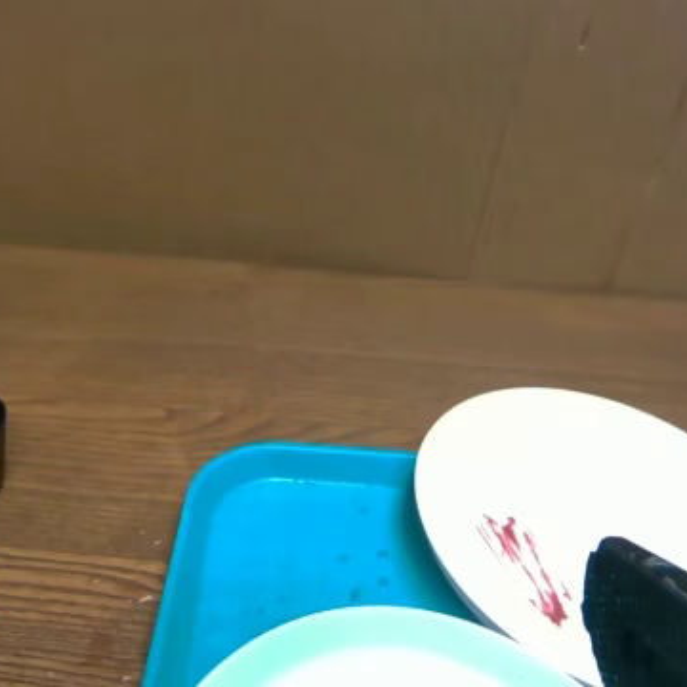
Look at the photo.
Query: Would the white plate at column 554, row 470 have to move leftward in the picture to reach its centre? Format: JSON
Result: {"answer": "yes"}
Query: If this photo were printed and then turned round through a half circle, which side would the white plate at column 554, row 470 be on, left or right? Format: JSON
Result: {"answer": "left"}
